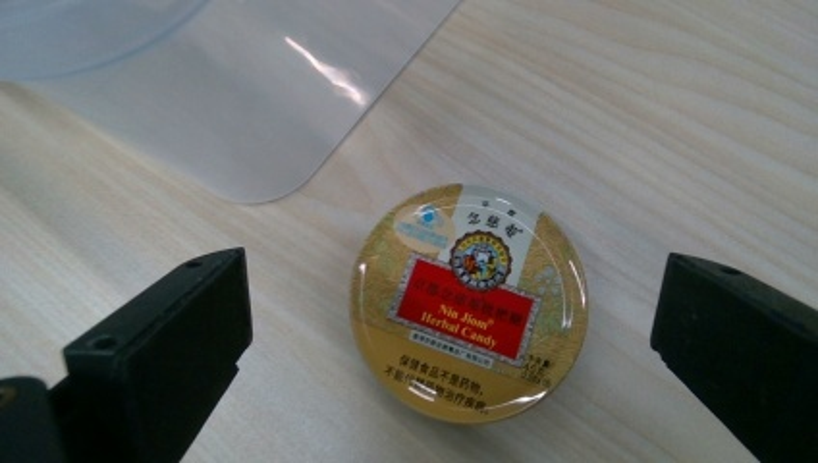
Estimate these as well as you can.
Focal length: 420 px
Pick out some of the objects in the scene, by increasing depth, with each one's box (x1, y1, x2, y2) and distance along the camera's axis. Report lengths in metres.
1. round gold candy tin: [351, 185, 588, 424]; 0.123 m
2. translucent plastic container: [0, 0, 457, 203]; 0.164 m

